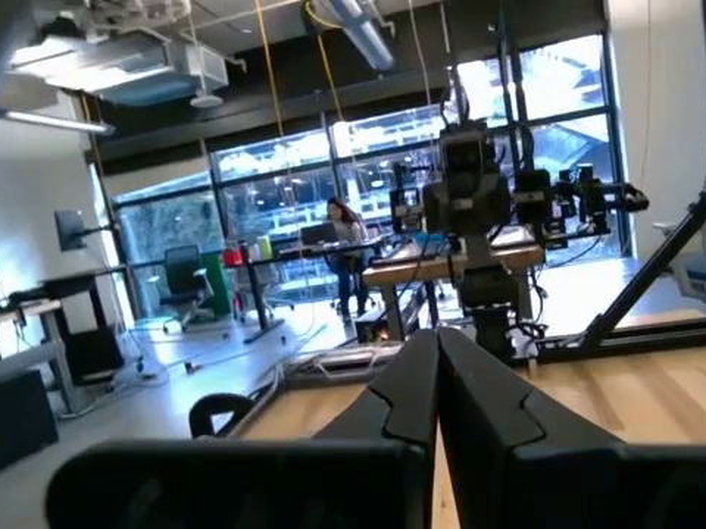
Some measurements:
(1) Looking at this photo, what's the depth of the surface at (x=34, y=415) (feet)?
Solution: 9.8 ft
(2) How far is the surface at (x=138, y=387) from me, looking through this camera (feet)?
Solution: 12.5 ft
(3) The surface at (x=3, y=438) is how far from the camera (feet)?
Solution: 9.3 ft
(4) Is the surface at (x=75, y=293) nearer to the point the photo was taken from than the surface at (x=603, y=207)?
Solution: No
